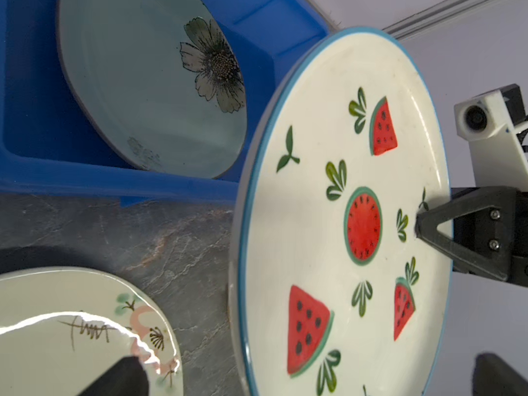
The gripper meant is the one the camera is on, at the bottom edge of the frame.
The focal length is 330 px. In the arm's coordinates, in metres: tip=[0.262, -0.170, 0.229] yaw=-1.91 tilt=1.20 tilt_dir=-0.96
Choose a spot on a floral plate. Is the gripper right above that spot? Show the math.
Floral plate: pixel (141, 76)
Spot straight below the gripper: (253, 375)
Error right in the picture ~ 0.032 m (measured in the arm's xy plane; from this camera angle, the point appears left of the landing spot)
Error up in the picture ~ 0.207 m
Picture right, in the arm's axes = (cos(yaw), sin(yaw)) = (cos(-1.91), sin(-1.91)) = (-0.333, -0.943)
Picture up, in the arm's axes = (-sin(yaw), cos(yaw)) = (0.943, -0.333)
Move = error right * picture right + error up * picture up = 0.032 * (-0.333, -0.943) + 0.207 * (0.943, -0.333) = (0.185, -0.099) m
Target = tip + move = (0.262, -0.170) + (0.185, -0.099) = (0.447, -0.269) m
Length of the move = sqrt(0.185**2 + (-0.099)**2) = 0.210 m
Lined up (within 0.02 m)? 0.210 >= 0.02, so no
